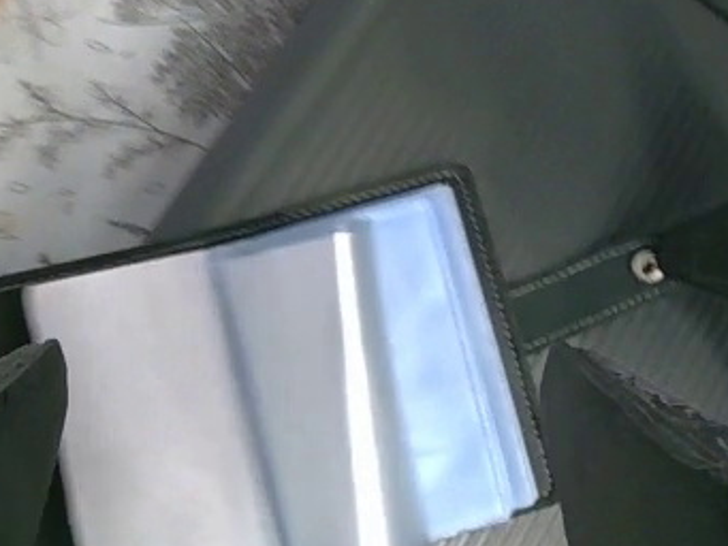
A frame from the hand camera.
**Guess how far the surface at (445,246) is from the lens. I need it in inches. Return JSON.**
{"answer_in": 10.5}

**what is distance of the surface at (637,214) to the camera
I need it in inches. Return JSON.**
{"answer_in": 11.6}

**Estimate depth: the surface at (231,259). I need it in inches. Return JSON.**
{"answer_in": 9.7}

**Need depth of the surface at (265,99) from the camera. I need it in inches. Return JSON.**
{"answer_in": 10.7}

